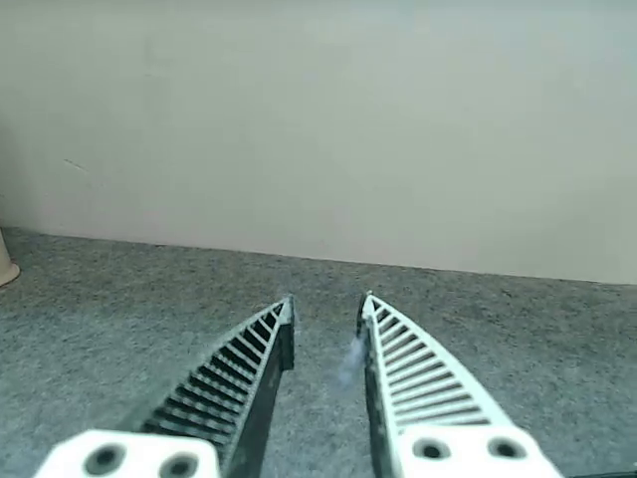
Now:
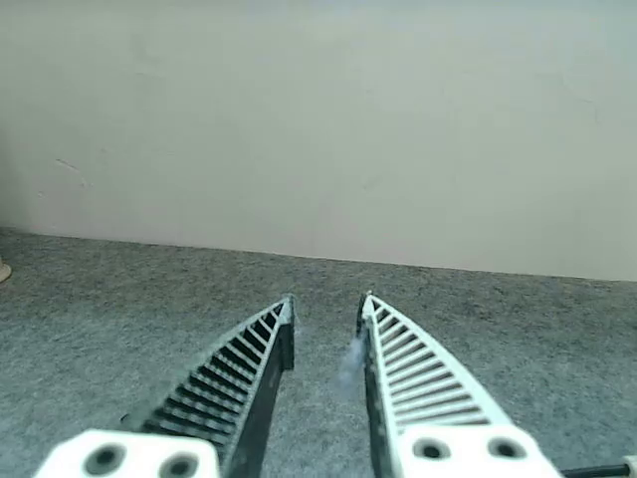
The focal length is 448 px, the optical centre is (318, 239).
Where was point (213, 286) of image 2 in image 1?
[220, 287]
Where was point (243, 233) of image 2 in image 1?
[250, 234]
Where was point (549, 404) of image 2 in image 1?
[559, 409]
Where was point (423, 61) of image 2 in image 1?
[432, 63]
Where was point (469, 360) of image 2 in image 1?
[477, 364]
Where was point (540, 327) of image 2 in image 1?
[549, 330]
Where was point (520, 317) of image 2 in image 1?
[528, 320]
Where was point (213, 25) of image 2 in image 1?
[222, 26]
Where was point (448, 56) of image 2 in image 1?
[457, 58]
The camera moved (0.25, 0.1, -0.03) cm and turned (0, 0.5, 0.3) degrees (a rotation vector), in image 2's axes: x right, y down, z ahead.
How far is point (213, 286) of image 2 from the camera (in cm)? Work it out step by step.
In image 1: (220, 287)
Lens distortion: small
With the camera's turn undone = (220, 287) rotated by (0, -0.5, -0.3) degrees = (216, 288)
Shift in x = 216 - 213 = 3 px, too small to triangulate
Estimated depth ~ 35.6 cm
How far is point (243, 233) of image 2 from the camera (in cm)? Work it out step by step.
In image 1: (250, 234)
Lens distortion: small
With the camera's turn undone = (250, 234) rotated by (0, -0.5, -0.3) degrees = (246, 234)
Shift in x = 246 - 243 = 3 px, too small to triangulate
Estimated depth ~ 40.4 cm
